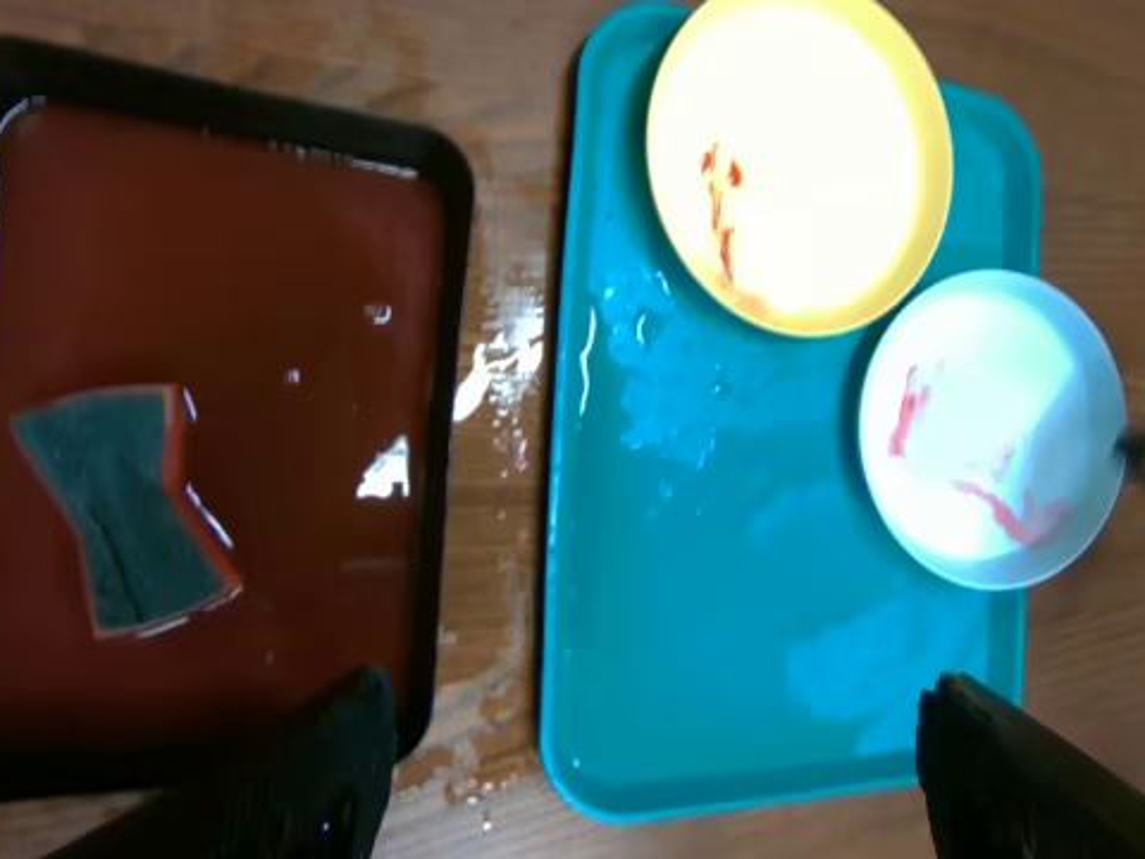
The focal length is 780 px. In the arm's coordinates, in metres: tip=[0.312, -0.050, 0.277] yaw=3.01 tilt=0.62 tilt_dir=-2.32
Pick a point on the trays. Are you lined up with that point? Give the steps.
Trays: pixel (607, 478)
Going straight down, the gripper lands at: (425, 521)
Error right in the picture ≈ 0.088 m
Error up in the picture ≈ 0.021 m
Picture right, in the arm's axes = (cos(yaw), sin(yaw)) = (cos(3.01), sin(3.01)) = (-0.991, 0.131)
Picture up, in the arm's axes = (-sin(yaw), cos(yaw)) = (-0.131, -0.991)
Move = error right * picture right + error up * picture up = 0.088 * (-0.991, 0.131) + 0.021 * (-0.131, -0.991) = (-0.090, -0.009) m
Goal = tip + move = (0.312, -0.050) + (-0.090, -0.009) = (0.222, -0.059) m
Length of the move = sqrt((-0.090)^2 + (-0.009)^2) = 0.090 m
Lined up (within 0.02 m)? 0.090 >= 0.02, so no
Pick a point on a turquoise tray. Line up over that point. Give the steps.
Turquoise tray: pixel (707, 595)
Going straight down, the gripper lands at: (425, 521)
Error right in the picture ≈ 0.146 m
Error up in the picture ≈ -0.042 m
Picture right, in the arm's axes = (cos(yaw), sin(yaw)) = (cos(3.01), sin(3.01)) = (-0.991, 0.131)
Picture up, in the arm's axes = (-sin(yaw), cos(yaw)) = (-0.131, -0.991)
Move = error right * picture right + error up * picture up = 0.146 * (-0.991, 0.131) + (-0.042) * (-0.131, -0.991) = (-0.139, 0.061) m
Goal = tip + move = (0.312, -0.050) + (-0.139, 0.061) = (0.173, 0.011) m
Length of the move = sqrt((-0.139)^2 + 0.061^2) = 0.152 m
Lined up already (within 0.02 m)? 0.152 >= 0.02, so no
